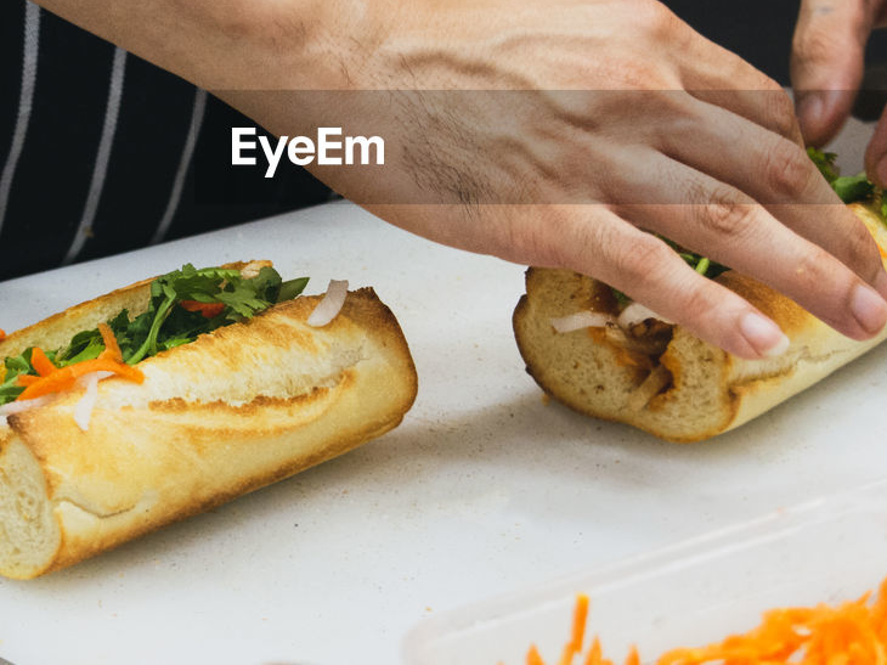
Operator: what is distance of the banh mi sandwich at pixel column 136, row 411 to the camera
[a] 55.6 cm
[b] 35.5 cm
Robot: a
